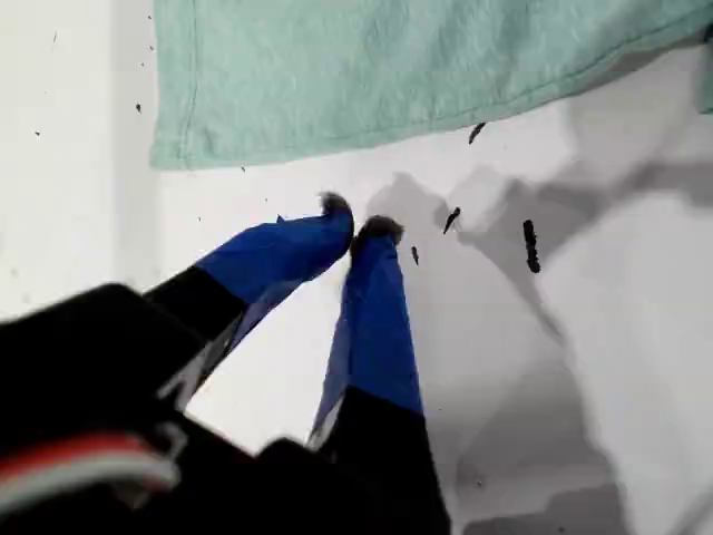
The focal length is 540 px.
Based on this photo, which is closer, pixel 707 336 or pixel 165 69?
pixel 707 336

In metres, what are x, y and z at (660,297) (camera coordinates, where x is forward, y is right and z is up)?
(0.154, 0.086, -0.008)

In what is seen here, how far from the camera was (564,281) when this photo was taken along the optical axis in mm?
166

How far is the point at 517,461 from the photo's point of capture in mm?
181

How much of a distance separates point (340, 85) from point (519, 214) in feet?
0.257

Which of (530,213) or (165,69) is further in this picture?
(165,69)

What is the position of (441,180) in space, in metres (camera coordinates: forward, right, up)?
(0.182, 0.030, 0.029)

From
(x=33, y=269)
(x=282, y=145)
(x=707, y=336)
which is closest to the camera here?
(x=707, y=336)

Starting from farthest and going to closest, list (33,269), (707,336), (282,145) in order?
(33,269) → (282,145) → (707,336)

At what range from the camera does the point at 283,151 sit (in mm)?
212

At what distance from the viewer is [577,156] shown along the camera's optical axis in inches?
6.33

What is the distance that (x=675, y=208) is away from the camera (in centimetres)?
15.0

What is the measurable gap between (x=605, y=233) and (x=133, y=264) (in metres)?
0.207

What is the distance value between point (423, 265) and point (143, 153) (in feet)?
0.474

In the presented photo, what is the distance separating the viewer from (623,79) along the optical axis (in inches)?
6.02

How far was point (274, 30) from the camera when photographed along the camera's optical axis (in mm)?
206

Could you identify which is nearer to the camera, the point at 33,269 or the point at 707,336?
the point at 707,336

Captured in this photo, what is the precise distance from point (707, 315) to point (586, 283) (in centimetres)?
3.1

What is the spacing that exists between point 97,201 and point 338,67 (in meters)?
0.147

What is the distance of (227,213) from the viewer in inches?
9.07

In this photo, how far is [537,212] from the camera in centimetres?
16.8

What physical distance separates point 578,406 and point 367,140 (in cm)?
11.1

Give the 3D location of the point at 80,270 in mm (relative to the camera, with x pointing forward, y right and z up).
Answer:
(284, -140, -1)
